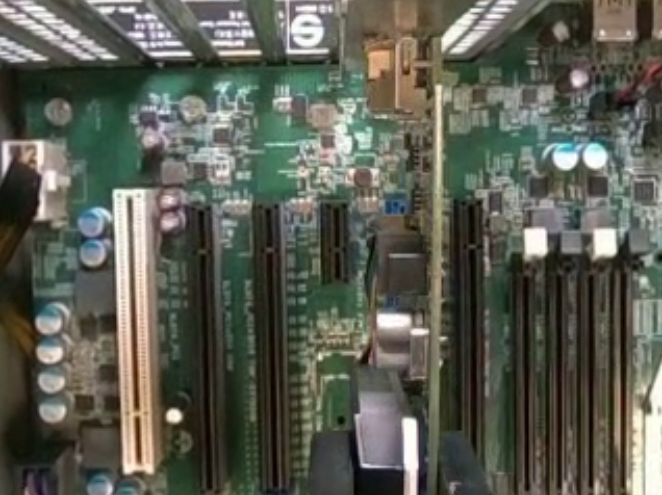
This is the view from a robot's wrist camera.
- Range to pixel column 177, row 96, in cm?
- Its depth is about 25.5 cm.
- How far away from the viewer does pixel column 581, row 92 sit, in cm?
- It's 25.6 cm away.
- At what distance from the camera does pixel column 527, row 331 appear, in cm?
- Depth: 25.6 cm.
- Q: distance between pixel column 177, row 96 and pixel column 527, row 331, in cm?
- Approximately 13.1 cm.
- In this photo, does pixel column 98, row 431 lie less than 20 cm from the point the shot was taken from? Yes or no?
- No
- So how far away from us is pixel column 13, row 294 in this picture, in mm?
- Looks like 249 mm.
